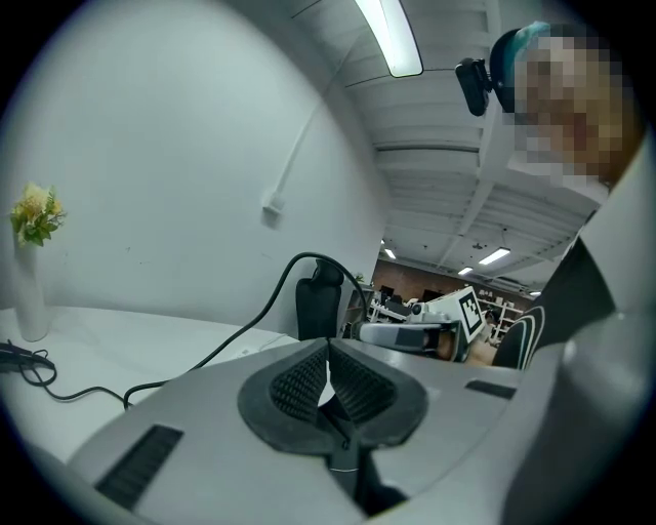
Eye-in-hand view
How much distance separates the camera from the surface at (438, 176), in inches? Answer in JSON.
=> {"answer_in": 64.1}
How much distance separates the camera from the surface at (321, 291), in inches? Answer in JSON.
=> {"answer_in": 41.3}
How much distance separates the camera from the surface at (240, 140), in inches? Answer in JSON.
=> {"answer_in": 20.3}
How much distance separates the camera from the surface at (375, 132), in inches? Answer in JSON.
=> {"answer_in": 52.7}
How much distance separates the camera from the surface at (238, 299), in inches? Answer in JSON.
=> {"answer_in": 27.3}
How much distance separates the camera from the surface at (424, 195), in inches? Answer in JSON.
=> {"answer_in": 82.0}
